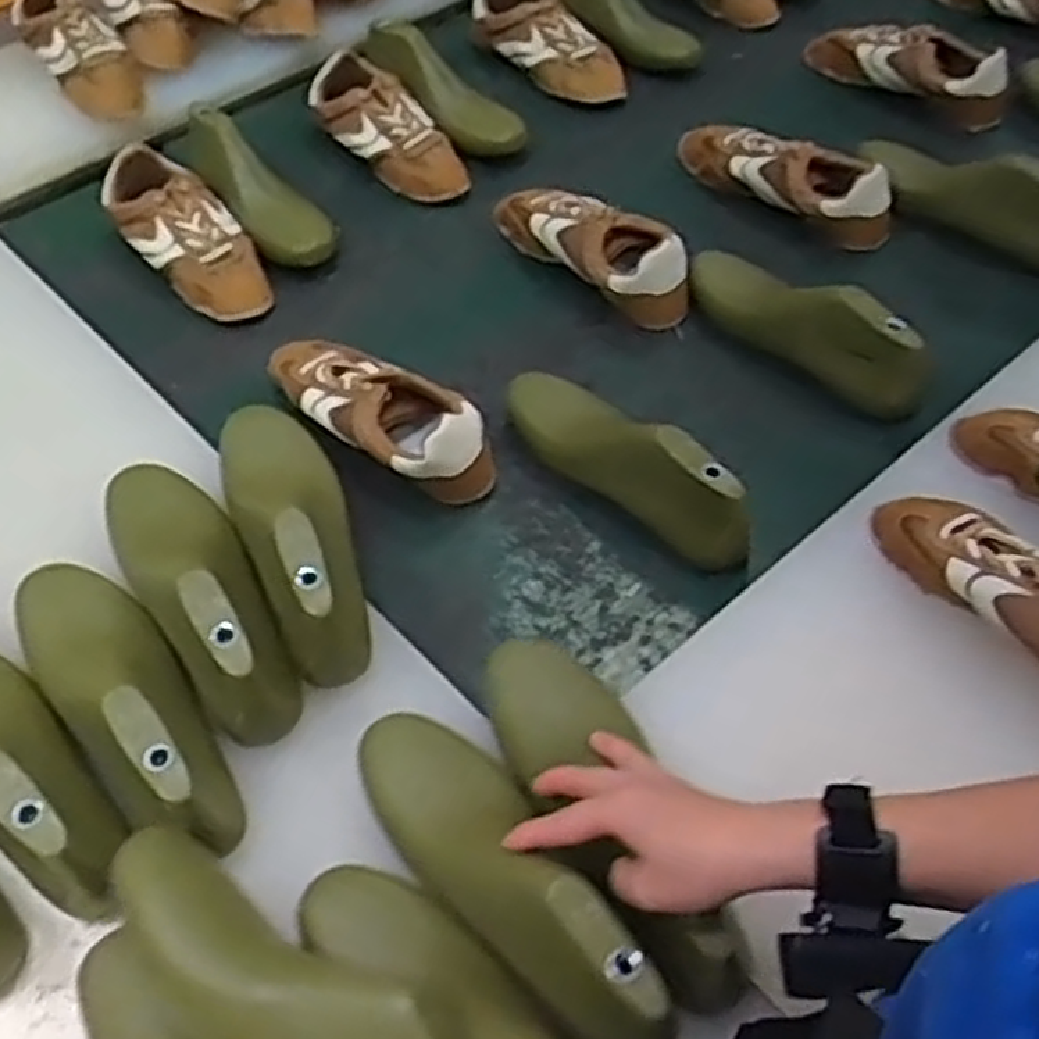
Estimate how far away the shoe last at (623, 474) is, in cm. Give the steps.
Endpoints: (510, 382), (750, 544)
Actual span: about 22.9 cm
Span in the image = sqrt((750 - 510)^2 + (544 - 382)^2) = 290 px
Focal length: about 1070 px
Depth = focal length * actual span / span in the image = 1070 * 22.9 / 290 = 84.5 cm
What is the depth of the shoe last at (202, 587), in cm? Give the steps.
Endpoints: (135, 464), (275, 742)
Actual span: about 20.5 cm
Span in the image = sqrt((275 - 135)^2 + (742 - 464)^2) = 311 px
Depth = focal length * actual span / span in the image = 1070 * 20.5 / 311 = 70.5 cm
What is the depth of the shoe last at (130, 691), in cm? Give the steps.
Endpoints: (37, 568), (226, 854)
Actual span: about 21.2 cm
Span in the image = sqrt((226 - 37)^2 + (854 - 568)^2) = 343 px
Depth = focal length * actual span / span in the image = 1070 * 21.2 / 343 = 66.1 cm
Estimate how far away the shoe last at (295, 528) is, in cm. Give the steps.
Endpoints: (242, 406), (362, 674)
Actual span: about 20.4 cm
Span in the image = sqrt((362 - 242)^2 + (674 - 406)^2) = 294 px
Depth = focal length * actual span / span in the image = 1070 * 20.4 / 294 = 74.2 cm
